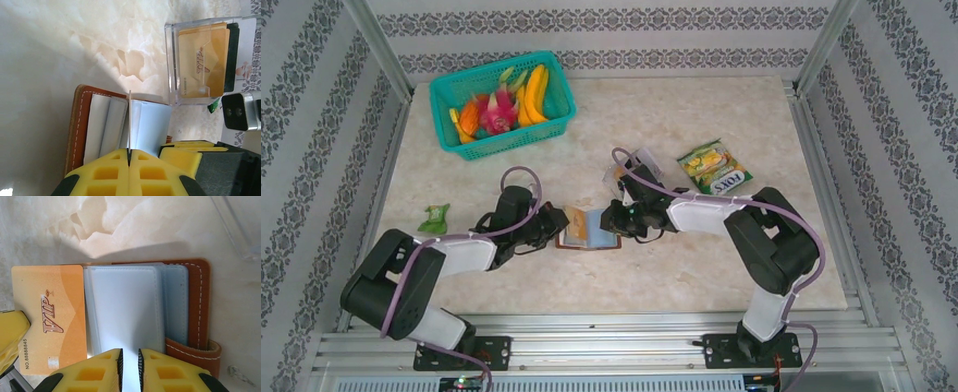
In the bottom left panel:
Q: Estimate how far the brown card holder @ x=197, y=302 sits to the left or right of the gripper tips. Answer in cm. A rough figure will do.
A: Right 3 cm.
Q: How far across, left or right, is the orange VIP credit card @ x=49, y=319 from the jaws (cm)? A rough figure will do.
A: Left 6 cm.
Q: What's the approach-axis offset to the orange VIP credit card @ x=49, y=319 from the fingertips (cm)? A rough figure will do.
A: 3 cm.
